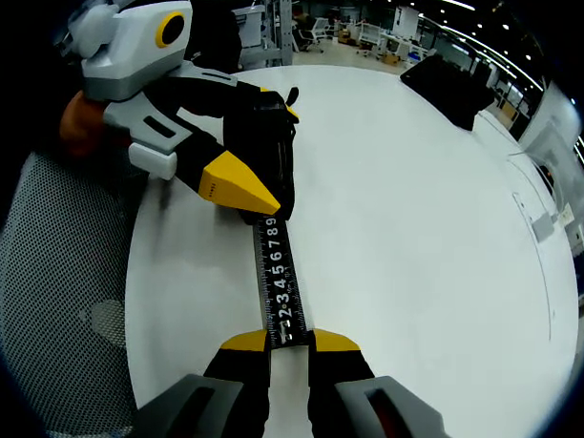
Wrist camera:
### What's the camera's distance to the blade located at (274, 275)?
~11.8 cm

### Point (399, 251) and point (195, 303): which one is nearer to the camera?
point (195, 303)

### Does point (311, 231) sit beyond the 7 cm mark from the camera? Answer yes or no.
yes

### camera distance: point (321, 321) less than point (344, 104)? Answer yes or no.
yes

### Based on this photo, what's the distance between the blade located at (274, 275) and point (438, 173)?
~23.3 cm

